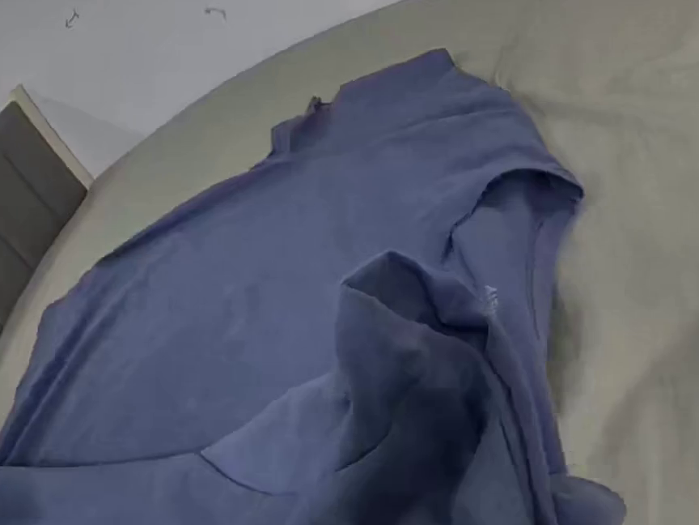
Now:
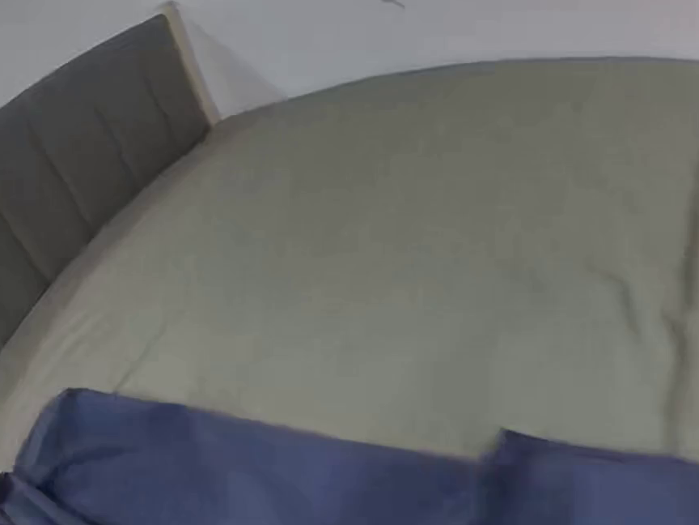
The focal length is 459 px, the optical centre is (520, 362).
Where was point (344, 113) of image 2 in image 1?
[189, 129]
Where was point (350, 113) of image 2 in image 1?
[195, 126]
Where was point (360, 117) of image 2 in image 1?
[201, 126]
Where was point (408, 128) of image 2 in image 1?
[238, 119]
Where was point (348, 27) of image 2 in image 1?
[181, 50]
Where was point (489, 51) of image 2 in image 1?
[317, 24]
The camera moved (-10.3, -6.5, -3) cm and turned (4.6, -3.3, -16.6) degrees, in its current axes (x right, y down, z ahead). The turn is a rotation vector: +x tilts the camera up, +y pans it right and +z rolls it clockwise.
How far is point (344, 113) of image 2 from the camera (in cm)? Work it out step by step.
In image 1: (189, 129)
Lens distortion: too large to triangulate
Depth ≈ 72.2 cm
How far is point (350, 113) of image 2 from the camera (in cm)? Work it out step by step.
In image 1: (195, 126)
Lens distortion: too large to triangulate
Depth ≈ 71.8 cm
